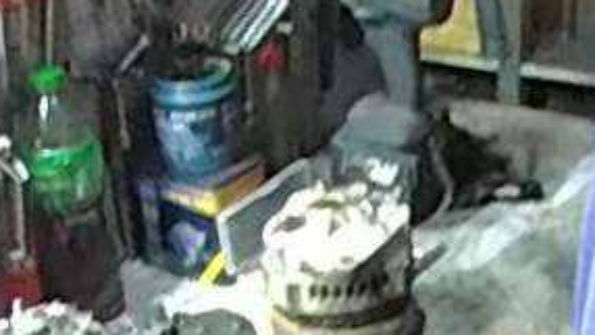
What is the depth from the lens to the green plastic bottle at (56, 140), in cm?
112.6
